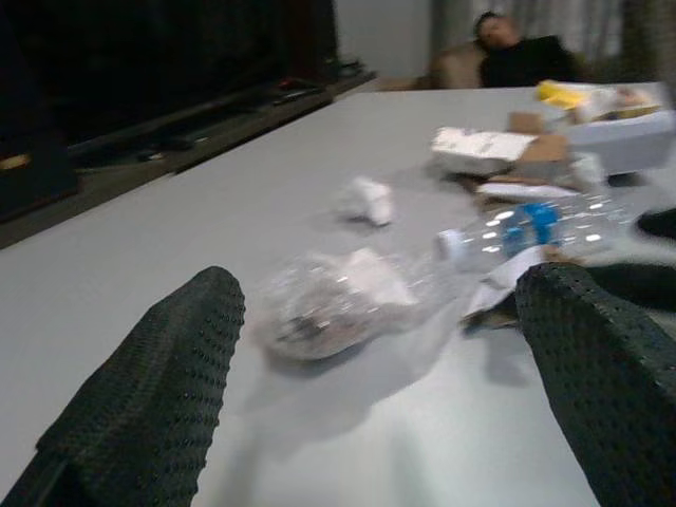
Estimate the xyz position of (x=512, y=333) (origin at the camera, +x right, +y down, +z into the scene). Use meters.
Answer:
(0.111, 0.052, 0.288)

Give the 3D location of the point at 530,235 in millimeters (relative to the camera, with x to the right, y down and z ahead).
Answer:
(141, -15, 331)

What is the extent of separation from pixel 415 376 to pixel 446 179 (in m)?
0.332

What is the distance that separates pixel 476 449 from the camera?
218mm

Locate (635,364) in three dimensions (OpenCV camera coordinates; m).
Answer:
(0.041, 0.015, 0.061)

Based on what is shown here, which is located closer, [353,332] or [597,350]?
[597,350]

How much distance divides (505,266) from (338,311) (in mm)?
128

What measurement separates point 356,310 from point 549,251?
0.151 meters

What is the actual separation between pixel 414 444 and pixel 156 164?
1038mm

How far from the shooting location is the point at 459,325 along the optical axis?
300 mm

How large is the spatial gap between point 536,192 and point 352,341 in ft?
0.858

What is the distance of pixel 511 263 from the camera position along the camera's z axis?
304 mm

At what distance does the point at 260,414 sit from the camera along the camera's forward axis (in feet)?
0.833

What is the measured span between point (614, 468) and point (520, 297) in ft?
0.130

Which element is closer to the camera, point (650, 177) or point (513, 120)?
point (650, 177)

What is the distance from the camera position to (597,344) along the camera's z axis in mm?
69

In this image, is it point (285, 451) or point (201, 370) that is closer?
point (201, 370)

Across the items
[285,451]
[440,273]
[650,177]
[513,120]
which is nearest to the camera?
[285,451]

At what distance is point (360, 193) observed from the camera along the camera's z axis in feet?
1.430

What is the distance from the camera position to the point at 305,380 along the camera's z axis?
0.273m

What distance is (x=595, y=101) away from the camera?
602mm

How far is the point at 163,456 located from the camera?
64 mm

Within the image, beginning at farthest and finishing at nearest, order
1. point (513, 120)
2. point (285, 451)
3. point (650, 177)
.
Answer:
point (513, 120) → point (650, 177) → point (285, 451)
